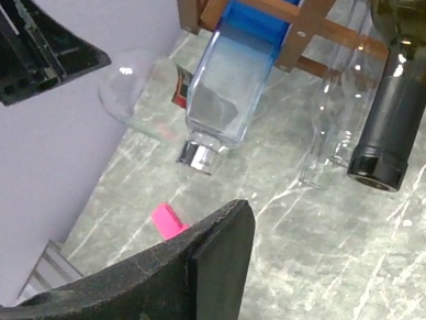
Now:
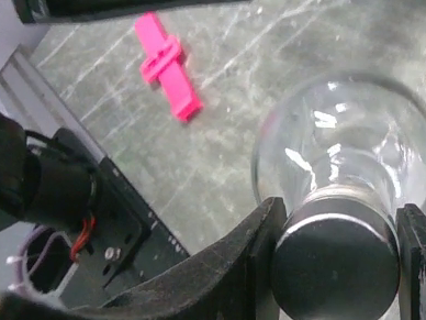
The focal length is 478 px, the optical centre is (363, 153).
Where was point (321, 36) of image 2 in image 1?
[306, 213]
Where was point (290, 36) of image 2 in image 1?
[282, 215]
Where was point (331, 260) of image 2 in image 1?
moved
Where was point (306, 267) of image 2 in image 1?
moved
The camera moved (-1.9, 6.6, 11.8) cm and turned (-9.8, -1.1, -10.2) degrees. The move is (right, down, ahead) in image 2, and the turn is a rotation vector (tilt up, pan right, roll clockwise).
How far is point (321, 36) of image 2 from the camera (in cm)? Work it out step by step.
In image 1: (306, 213)
Lens distortion: small
Corrected for the turn = (306, 213) rotated by (9.8, 1.1, 10.2) degrees = (313, 121)
Shift in y = 121 - 36 = 85 px
Pixels from centre = 121 - 153 = -32 px
Depth = (focal length × move down - pixels from centre × move ahead) / shift = (478 × 6.6 - (-32) × 11.8) / 85 = (3154.8 - (-377.6)) / 85 = 3532.4 / 85 = 41.6 cm
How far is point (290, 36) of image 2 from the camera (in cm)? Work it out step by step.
In image 1: (282, 215)
Lens distortion: small
Corrected for the turn = (282, 215) rotated by (9.8, 1.1, 10.2) degrees = (289, 119)
Shift in y = 119 - 36 = 83 px
Pixels from centre = 119 - 153 = -34 px
Depth = (focal length × move down - pixels from centre × move ahead) / shift = (478 × 6.6 - (-34) × 11.8) / 83 = (3154.8 - (-401.2)) / 83 = 3556 / 83 = 42.8 cm
